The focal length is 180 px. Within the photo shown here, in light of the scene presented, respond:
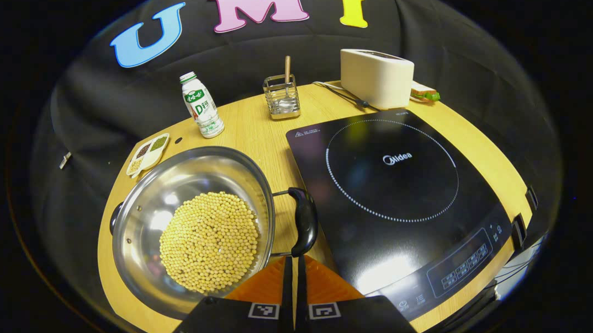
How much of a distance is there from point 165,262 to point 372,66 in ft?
1.93

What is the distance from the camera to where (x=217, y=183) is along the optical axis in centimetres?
26.2

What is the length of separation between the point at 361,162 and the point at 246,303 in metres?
0.21

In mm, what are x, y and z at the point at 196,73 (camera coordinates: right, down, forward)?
(-381, -419, 518)

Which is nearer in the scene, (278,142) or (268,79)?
(278,142)

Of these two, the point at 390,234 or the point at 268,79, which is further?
the point at 268,79

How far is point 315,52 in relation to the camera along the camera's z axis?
600mm

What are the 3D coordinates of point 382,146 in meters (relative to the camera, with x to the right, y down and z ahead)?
(0.125, -0.034, 0.236)

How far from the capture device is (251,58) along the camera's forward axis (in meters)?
0.56

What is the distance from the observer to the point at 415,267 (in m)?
0.12

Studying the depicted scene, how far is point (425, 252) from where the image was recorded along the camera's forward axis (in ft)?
0.41

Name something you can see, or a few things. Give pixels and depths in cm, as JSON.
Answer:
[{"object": "wooden table", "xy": [250, 129], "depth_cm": 42.4}, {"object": "black pot handle", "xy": [303, 220], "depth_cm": 14.0}, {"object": "black induction cooktop", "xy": [400, 196], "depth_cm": 17.6}]

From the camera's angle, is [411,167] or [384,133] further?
[384,133]

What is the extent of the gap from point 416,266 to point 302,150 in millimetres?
222

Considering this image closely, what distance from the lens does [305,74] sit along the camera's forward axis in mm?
677

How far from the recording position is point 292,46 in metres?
0.56

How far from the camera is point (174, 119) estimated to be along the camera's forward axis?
1.971 feet

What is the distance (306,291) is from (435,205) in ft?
0.60
